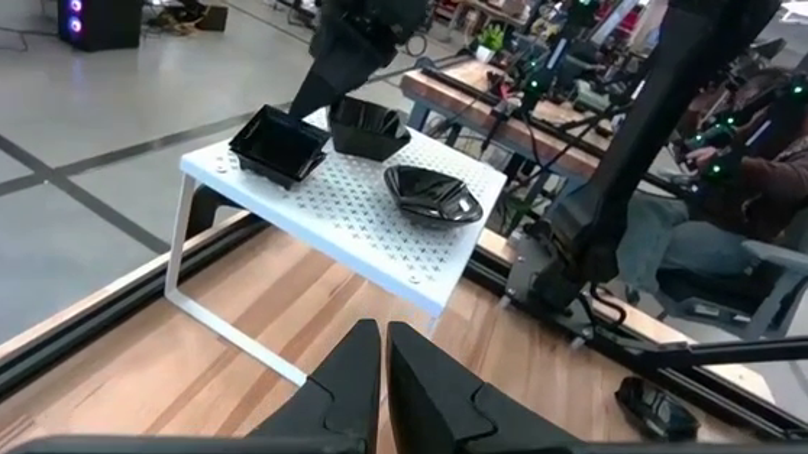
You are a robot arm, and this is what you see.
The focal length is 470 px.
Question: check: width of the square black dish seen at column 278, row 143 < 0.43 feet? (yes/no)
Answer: yes

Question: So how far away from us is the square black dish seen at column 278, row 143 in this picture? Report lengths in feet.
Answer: 1.3

